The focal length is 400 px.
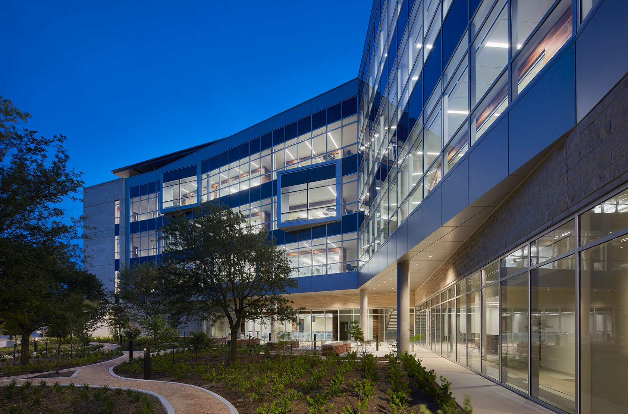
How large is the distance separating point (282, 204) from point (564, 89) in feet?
96.2

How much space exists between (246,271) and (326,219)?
14829 millimetres

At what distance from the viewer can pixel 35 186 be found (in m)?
9.86

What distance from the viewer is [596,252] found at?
260 inches

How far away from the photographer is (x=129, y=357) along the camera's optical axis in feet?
68.9

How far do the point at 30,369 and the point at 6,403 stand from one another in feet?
33.9

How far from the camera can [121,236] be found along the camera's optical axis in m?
50.2

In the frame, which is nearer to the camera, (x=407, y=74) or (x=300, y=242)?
(x=407, y=74)

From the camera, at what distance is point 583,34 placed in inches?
238

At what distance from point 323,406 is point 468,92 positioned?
8.60 metres

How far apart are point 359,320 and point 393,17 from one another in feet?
87.2

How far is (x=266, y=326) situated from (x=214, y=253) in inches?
927

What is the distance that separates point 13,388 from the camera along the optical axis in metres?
11.5

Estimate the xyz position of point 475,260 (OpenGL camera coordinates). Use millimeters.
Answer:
(5532, -1836, -13789)

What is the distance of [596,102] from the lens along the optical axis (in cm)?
577

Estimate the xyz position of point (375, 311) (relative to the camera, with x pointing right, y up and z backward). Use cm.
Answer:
(571, -972, -3722)

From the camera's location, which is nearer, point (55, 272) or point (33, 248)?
point (33, 248)

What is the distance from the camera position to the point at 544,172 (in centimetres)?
778

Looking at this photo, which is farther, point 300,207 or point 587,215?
point 300,207

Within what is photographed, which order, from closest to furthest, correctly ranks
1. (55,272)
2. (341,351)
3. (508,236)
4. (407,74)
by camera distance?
(508,236) < (55,272) < (407,74) < (341,351)

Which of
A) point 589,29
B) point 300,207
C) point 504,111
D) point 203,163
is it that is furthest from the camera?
point 203,163

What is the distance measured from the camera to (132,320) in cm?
3203

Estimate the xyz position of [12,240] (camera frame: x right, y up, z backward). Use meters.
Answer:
(-6.96, -0.77, -9.28)
